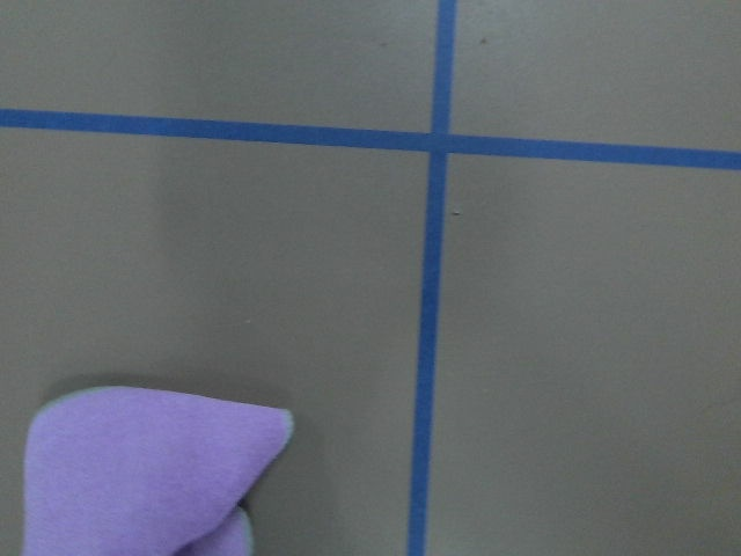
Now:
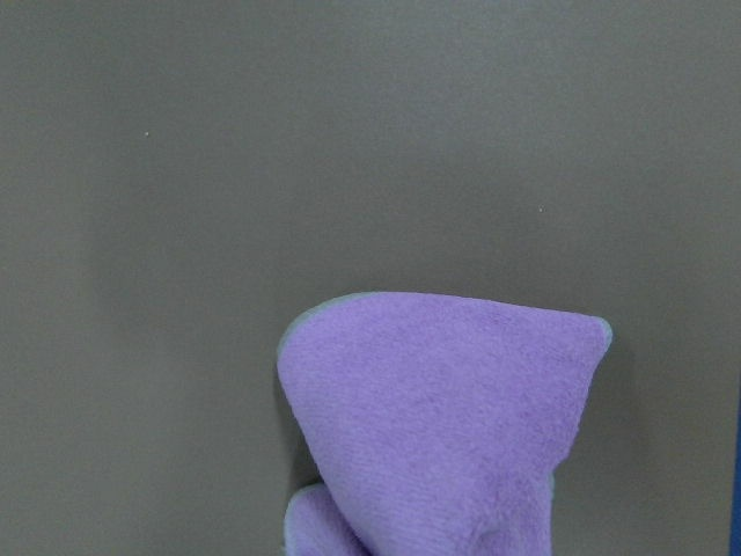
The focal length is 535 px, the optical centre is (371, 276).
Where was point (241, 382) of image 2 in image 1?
[2, 453]
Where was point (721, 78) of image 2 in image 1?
[388, 217]
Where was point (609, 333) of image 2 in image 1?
[290, 424]
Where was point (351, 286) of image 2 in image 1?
[87, 379]
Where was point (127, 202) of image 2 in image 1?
out of view
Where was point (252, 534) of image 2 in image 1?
out of view
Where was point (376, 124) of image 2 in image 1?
[107, 251]
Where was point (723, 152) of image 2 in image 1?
[389, 276]
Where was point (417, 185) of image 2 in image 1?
[140, 300]
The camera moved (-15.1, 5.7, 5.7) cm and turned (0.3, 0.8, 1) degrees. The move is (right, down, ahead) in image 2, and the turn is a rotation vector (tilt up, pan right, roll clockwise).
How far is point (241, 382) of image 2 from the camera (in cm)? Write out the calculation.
Match in image 1: (2, 453)
Lens distortion: small
Without the rotation = (2, 453) rotated by (-0.3, -0.8, -1) degrees = (-7, 464)
Shift in x = -7 − 241 = -248 px
Pixels from centre = -7 − 371 = -378 px
Depth = (focal length × move right − pixels from centre × move ahead) ÷ shift = (535 × (-15.1) − (-378) × 5.7) ÷ (-248) = (-8078.5 − (-2154.6)) ÷ (-248) = -5923.9 ÷ (-248) = 23.9 cm
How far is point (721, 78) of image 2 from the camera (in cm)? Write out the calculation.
Match in image 1: (388, 217)
Lens distortion: small
Without the rotation = (388, 217) rotated by (-0.3, -0.8, -1) degrees = (380, 220)
Shift in x = 380 − 721 = -341 px
Pixels from centre = 380 − 371 = 9 px
Depth = (focal length × move right − pixels from centre × move ahead) ÷ shift = (535 × (-15.1) − 9 × 5.7) ÷ (-341) = (-8078.5 − 51.3) ÷ (-341) = -8129.8 ÷ (-341) = 23.8 cm
